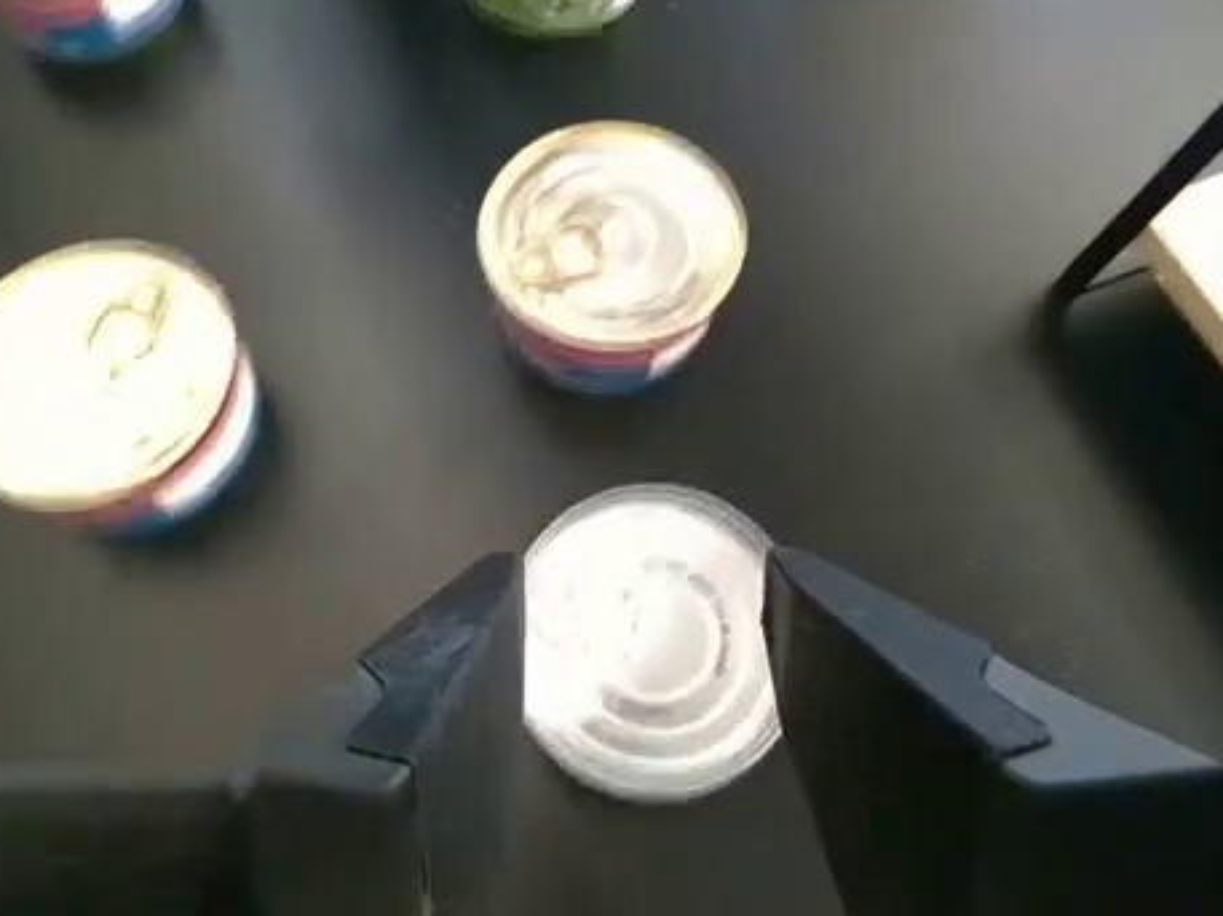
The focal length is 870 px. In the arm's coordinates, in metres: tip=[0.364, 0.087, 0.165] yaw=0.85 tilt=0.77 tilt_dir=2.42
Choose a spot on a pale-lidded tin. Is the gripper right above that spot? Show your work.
Pale-lidded tin: pixel (646, 654)
Spot straight below the gripper: (615, 712)
Gap right in the picture ≈ 0.009 m
Gap up in the picture ≈ 0.016 m
Picture right, in the arm's axes = (cos(yaw), sin(yaw)) = (cos(0.85), sin(0.85)) = (0.660, 0.751)
Picture up, in the arm's axes = (-sin(yaw), cos(yaw)) = (-0.751, 0.660)
Move = gap right * picture right + gap up * picture up = 0.009 * (0.660, 0.751) + 0.016 * (-0.751, 0.660) = (-0.006, 0.017) m
Goal = tip + move = (0.364, 0.087) + (-0.006, 0.017) = (0.358, 0.104) m
Distance to move = sqrt((-0.006)^2 + 0.017^2) = 0.018 m
Lined up (within 0.02 m)? 0.018 < 0.02, so yes
